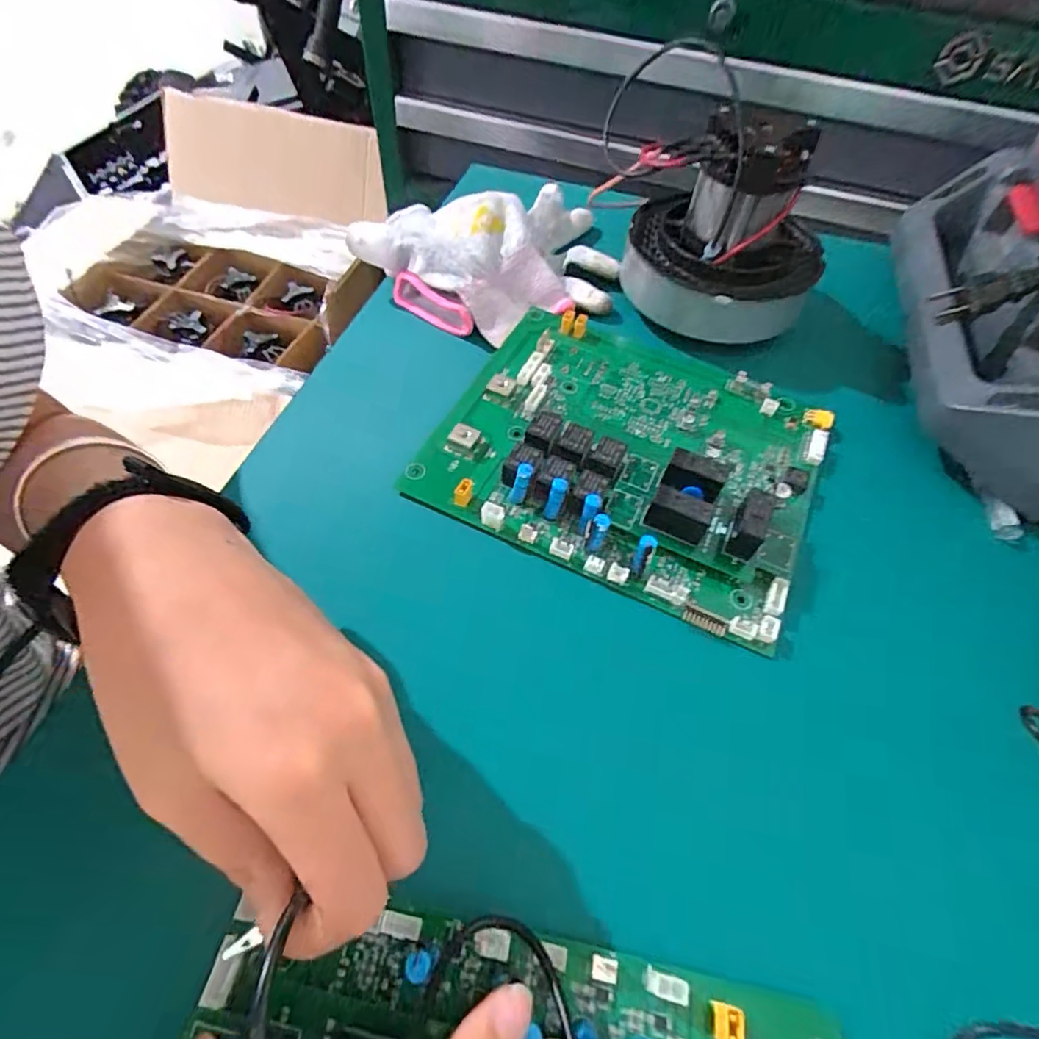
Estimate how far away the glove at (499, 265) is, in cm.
37.6
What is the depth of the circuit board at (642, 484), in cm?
30.0
